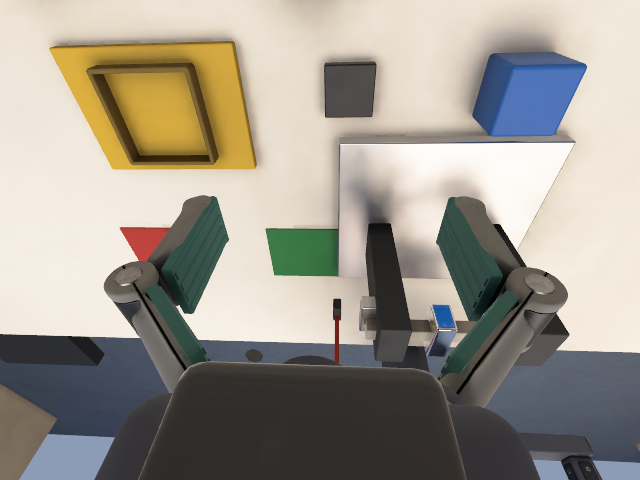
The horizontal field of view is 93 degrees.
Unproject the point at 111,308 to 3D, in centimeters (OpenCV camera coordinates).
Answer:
(-40.9, 13.4, 59.9)

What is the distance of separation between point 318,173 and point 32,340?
5.084 ft

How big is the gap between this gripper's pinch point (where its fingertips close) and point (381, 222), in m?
0.279

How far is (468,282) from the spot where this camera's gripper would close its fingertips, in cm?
6.1

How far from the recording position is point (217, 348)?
2246mm

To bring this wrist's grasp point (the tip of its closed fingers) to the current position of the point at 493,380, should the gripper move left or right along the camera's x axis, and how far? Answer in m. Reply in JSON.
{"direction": "right", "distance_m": 0.039}

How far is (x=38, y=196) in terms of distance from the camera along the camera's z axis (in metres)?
0.426

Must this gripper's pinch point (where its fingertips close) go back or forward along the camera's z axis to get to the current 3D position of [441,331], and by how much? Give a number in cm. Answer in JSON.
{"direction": "forward", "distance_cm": 15.6}

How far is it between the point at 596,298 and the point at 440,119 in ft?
1.443

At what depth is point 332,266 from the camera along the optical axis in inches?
19.11

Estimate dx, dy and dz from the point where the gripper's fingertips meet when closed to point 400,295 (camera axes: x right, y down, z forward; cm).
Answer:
(7.8, 6.7, 17.7)

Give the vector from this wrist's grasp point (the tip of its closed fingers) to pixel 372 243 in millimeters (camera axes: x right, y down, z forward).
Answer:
(60, 14, 238)

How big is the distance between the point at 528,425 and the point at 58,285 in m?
3.827

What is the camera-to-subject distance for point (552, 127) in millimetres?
277

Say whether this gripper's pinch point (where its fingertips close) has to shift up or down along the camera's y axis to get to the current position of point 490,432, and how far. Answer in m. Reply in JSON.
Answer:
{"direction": "down", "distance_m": 0.040}

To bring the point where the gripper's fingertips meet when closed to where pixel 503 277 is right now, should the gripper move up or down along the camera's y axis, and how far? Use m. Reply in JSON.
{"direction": "down", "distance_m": 0.022}

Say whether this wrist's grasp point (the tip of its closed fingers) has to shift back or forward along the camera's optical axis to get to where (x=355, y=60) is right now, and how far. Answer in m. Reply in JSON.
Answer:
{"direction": "forward", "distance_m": 0.161}

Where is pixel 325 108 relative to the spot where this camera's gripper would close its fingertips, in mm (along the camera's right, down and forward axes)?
(1, -127, 181)

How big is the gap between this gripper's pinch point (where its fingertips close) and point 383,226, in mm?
273

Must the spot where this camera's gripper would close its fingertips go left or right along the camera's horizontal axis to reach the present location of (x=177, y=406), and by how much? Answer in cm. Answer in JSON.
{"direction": "left", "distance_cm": 2.0}
